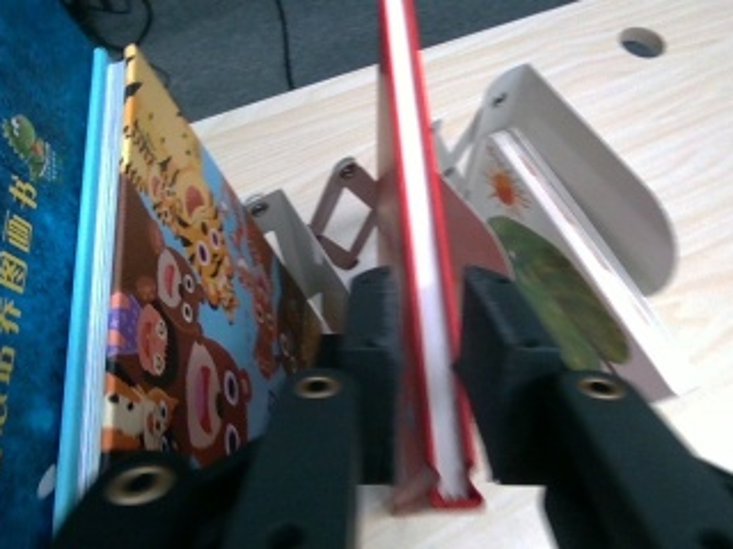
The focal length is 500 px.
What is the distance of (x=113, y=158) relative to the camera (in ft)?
0.43

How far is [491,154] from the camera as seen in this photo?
12.19 inches

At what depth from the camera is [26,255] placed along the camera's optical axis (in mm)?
103

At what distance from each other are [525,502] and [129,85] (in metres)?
0.33

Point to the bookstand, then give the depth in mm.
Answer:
(587, 147), 252 mm

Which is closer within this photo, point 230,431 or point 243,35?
point 230,431

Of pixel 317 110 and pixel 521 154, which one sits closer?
pixel 521 154

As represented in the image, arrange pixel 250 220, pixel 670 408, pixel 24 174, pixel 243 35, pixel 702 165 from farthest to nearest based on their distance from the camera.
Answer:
pixel 243 35, pixel 702 165, pixel 670 408, pixel 250 220, pixel 24 174

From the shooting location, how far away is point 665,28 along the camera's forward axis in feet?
1.76

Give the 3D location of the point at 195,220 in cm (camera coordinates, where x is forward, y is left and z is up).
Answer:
(16.8, 5.7, 1.8)

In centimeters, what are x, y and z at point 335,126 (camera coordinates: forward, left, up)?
(47.1, 2.9, 14.0)

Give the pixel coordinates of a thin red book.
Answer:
(420, 229)

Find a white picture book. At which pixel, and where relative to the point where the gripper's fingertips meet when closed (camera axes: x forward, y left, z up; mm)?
(553, 264), offset (177, -97, 14)

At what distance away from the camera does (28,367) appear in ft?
0.32

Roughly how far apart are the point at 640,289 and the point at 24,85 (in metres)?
0.28

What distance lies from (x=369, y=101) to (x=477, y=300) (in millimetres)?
434

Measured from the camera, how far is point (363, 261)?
0.40 m

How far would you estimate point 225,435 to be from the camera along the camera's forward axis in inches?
6.16

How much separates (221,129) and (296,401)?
44.9 centimetres

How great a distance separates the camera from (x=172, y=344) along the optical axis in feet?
0.44
